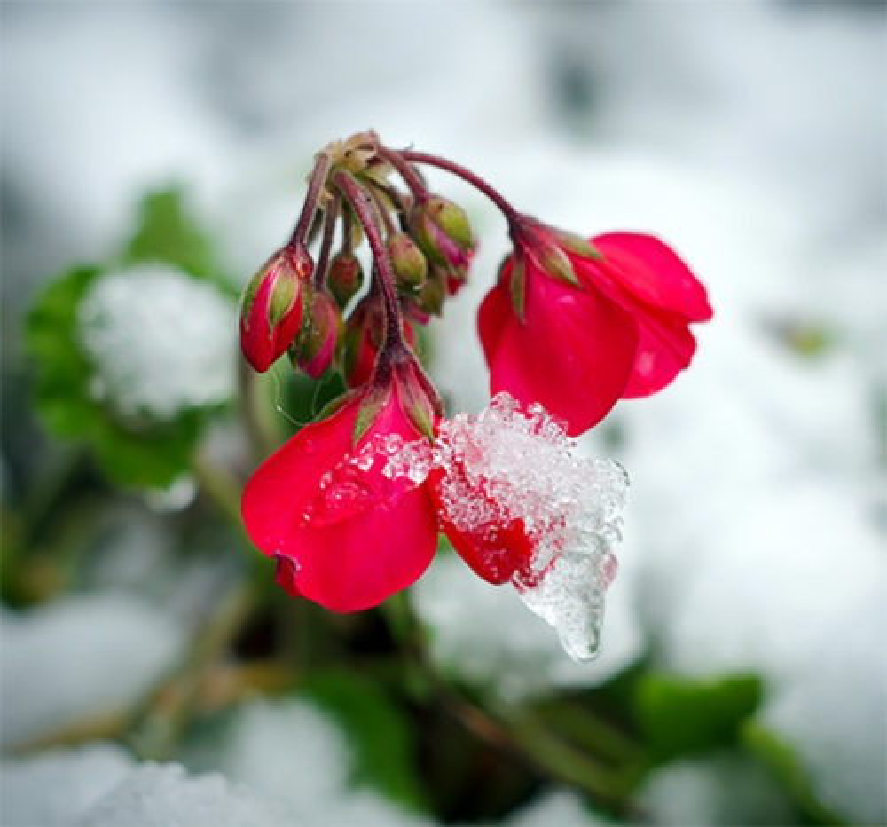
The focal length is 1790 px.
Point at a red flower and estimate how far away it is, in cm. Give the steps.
Location: (348, 497)
Edges: (309, 598), (410, 357)
Span in pixels = sqrt((410 - 309)^2 + (598 - 357)^2) = 261 px
Physical span ≈ 2.3 cm
Depth = focal length * physical span / span in pixels = 1790 * 2.3 / 261 = 15.8 cm
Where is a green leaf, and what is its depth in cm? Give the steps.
Location: (82, 407)
Edges: (34, 304), (162, 487)
Span in pixels = sqrt((162 - 34)^2 + (487 - 304)^2) = 223 px
Physical span ≈ 3.1 cm
Depth = focal length * physical span / span in pixels = 1790 * 3.1 / 223 = 24.9 cm
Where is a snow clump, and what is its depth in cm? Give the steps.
Location: (158, 341)
Edges: (87, 293), (231, 393)
Span in pixels = sqrt((231 - 87)^2 + (393 - 293)^2) = 175 px
Physical span ≈ 2.4 cm
Depth = focal length * physical span / span in pixels = 1790 * 2.4 / 175 = 24.5 cm
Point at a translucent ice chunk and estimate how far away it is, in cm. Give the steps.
Location: (547, 508)
Edges: (479, 416), (596, 650)
Span in pixels = sqrt((596 - 479)^2 + (650 - 416)^2) = 262 px
Physical span ≈ 2.3 cm
Depth = focal length * physical span / span in pixels = 1790 * 2.3 / 262 = 15.7 cm
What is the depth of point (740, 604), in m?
0.237
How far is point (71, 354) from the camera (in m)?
0.250
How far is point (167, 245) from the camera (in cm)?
27.4
